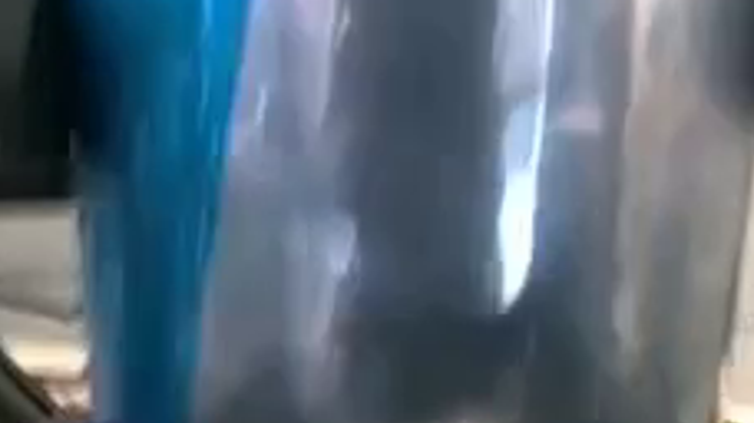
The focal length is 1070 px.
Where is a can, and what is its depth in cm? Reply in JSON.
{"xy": [401, 275], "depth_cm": 7.4}
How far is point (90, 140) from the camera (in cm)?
8.2
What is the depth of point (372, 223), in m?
0.073
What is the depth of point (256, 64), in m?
0.073
